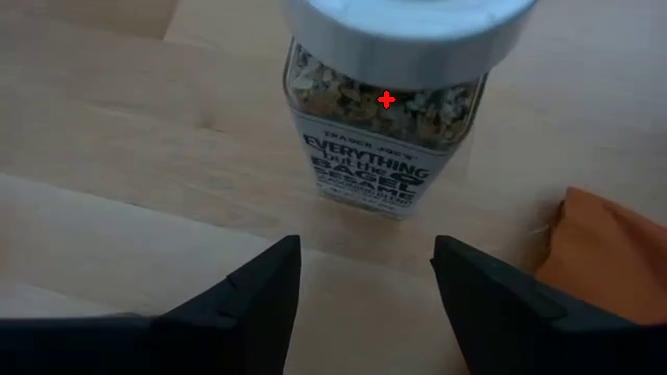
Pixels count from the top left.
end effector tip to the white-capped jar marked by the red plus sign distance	2.1 inches
